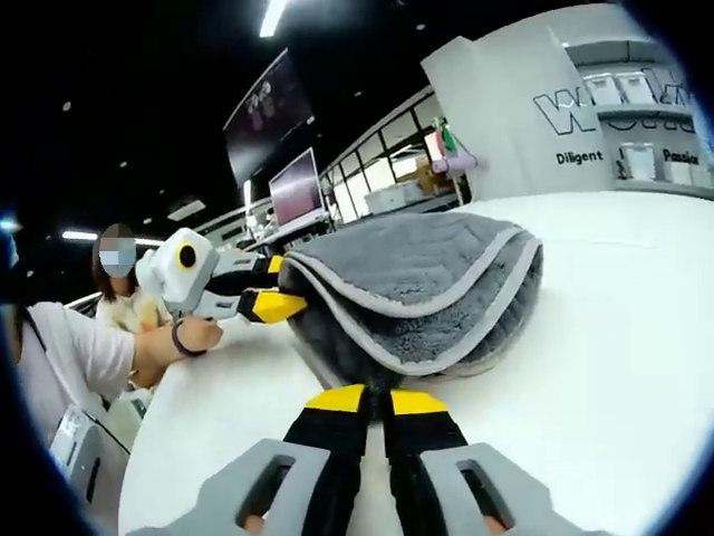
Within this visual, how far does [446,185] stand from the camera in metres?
2.584

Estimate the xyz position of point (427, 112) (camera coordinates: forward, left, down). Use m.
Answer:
(3.089, -0.914, -2.741)

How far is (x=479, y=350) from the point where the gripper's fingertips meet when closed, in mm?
56

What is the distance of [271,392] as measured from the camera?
16.5 centimetres

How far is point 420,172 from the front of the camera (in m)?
2.646

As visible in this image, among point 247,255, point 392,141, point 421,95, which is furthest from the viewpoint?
point 392,141

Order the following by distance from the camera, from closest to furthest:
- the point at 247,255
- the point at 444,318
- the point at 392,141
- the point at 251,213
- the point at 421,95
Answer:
the point at 444,318, the point at 247,255, the point at 421,95, the point at 392,141, the point at 251,213

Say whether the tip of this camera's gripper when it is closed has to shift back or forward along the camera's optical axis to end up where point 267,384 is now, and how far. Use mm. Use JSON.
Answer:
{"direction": "forward", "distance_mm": 50}

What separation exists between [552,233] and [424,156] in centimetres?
397.8

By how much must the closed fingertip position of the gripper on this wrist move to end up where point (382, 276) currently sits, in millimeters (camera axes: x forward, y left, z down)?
(2, 6, -57)

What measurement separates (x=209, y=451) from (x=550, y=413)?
21.2cm

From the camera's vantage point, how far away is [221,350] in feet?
0.924

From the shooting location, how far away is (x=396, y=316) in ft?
0.349

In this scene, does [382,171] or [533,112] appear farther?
[382,171]

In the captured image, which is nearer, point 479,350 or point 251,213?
point 479,350

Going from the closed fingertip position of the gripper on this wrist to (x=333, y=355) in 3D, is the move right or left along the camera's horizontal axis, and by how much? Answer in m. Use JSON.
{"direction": "left", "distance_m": 0.038}

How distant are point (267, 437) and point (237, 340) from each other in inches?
9.03

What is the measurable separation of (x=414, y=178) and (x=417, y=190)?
298mm

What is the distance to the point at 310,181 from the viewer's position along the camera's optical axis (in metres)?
0.742

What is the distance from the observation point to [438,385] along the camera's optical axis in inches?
4.98

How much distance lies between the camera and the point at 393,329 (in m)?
0.112

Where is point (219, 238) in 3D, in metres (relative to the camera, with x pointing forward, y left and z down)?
(5.598, 4.314, -1.160)

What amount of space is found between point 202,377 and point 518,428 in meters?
0.309

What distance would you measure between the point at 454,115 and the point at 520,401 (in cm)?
291.4

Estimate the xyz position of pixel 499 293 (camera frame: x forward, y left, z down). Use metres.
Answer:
(0.113, -0.068, 0.007)

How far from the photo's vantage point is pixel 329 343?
0.540 feet
